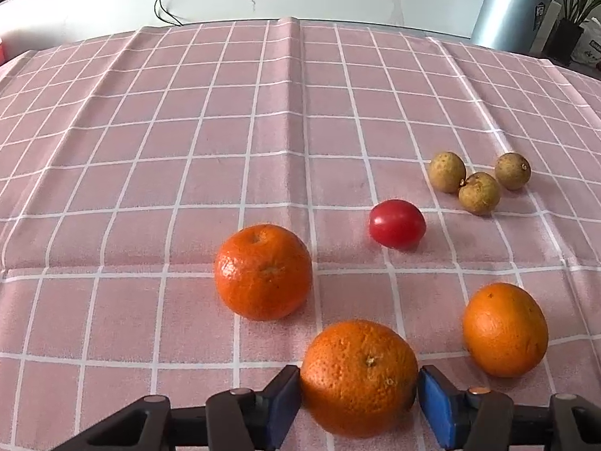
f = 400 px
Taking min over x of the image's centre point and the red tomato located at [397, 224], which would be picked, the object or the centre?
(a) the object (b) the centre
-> (b) the centre
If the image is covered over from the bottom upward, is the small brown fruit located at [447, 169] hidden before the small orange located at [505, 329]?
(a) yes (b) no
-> (b) no
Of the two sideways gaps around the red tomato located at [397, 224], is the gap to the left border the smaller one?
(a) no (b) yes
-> (a) no
